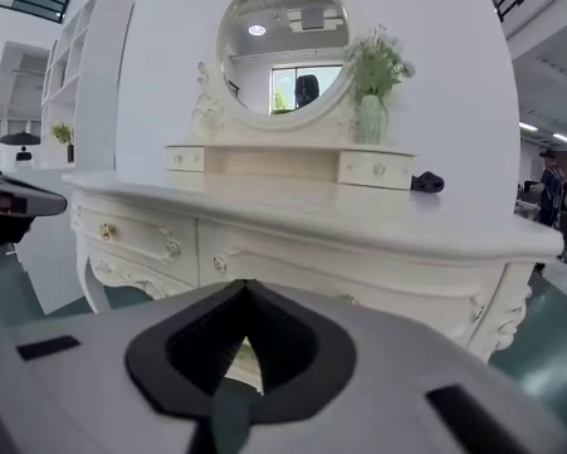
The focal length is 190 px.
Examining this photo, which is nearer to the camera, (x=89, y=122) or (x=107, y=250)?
(x=107, y=250)

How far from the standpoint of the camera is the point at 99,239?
0.289 meters

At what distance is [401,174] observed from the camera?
1.307ft

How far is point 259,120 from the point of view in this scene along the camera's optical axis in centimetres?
52.8

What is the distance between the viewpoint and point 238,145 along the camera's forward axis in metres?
0.472

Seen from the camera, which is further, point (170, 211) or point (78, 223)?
point (78, 223)

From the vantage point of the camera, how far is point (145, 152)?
70.1 cm

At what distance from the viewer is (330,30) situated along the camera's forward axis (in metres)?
0.408

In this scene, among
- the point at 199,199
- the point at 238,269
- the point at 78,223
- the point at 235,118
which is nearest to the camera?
the point at 199,199

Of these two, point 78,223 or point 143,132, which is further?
point 143,132

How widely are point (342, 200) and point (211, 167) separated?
1.427 ft

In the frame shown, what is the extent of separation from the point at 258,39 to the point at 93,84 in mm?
921

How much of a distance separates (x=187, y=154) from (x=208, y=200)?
397 mm

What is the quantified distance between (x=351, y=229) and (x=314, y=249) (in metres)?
0.047

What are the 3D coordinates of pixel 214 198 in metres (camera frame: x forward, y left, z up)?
(0.209, 0.081, 0.033)

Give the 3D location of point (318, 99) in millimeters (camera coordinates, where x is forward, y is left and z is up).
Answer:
(478, -117, 364)

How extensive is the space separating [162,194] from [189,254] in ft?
0.326

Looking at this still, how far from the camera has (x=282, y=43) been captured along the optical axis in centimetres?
45.2

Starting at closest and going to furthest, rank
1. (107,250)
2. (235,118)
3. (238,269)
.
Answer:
(238,269) < (107,250) < (235,118)

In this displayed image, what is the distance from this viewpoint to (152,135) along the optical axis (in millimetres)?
660

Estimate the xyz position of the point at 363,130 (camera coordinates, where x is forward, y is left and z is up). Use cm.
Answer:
(42.0, -20.7, 22.9)

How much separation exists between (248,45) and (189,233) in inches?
26.75

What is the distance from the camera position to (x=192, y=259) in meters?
0.266
